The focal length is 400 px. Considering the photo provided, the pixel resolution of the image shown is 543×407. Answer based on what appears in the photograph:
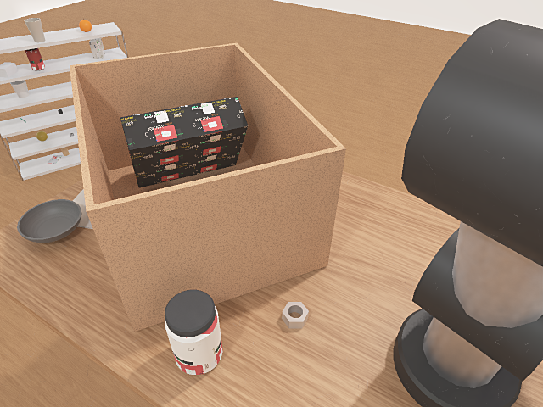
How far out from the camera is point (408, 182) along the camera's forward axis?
232 millimetres

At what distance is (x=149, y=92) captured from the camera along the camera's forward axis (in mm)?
745

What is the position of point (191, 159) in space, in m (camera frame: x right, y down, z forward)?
(-0.148, -0.080, 0.729)

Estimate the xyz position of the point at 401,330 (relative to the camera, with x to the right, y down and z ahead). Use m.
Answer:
(0.167, 0.163, 0.509)

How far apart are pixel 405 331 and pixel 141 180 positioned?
517 mm

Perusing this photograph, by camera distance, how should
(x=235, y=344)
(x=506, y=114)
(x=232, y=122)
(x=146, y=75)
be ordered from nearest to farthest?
1. (x=506, y=114)
2. (x=235, y=344)
3. (x=232, y=122)
4. (x=146, y=75)

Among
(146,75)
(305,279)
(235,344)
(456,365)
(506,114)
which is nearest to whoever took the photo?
(506,114)

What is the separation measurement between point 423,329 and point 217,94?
0.571 metres

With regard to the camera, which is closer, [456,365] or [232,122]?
[456,365]

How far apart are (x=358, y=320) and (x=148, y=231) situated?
12.41 inches

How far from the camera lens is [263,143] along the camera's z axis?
0.743 metres

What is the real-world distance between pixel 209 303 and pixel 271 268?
139 mm

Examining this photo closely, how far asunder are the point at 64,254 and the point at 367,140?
2.229 m

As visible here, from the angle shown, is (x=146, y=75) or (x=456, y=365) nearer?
(x=456, y=365)

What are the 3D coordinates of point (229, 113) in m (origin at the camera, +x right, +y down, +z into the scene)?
(-0.072, -0.155, 0.680)

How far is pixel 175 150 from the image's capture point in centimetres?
67.3

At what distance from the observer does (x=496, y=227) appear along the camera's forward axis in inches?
7.91

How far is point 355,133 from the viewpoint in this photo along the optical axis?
8.707 feet

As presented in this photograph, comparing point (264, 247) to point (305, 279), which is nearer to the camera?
point (264, 247)

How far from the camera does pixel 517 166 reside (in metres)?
0.178

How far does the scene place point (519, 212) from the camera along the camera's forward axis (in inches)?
7.26

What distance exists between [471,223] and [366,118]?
2.721m

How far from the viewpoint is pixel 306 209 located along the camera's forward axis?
525 mm
